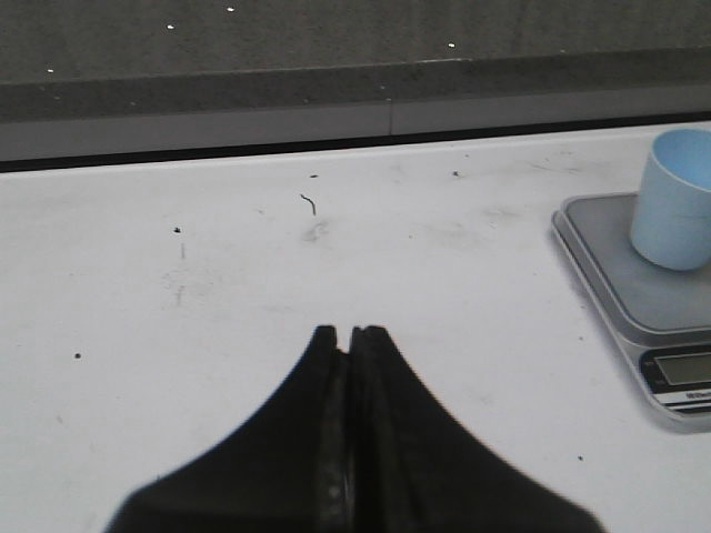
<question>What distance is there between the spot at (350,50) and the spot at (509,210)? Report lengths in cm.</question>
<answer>22.8 cm</answer>
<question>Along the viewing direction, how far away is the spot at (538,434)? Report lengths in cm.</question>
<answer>35.6 cm</answer>
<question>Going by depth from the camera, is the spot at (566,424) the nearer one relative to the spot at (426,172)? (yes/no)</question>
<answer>yes</answer>
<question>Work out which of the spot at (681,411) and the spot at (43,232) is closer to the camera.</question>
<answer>the spot at (681,411)</answer>
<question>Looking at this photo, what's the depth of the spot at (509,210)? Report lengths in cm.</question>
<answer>52.1 cm</answer>
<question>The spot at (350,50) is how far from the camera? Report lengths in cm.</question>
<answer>55.8 cm</answer>
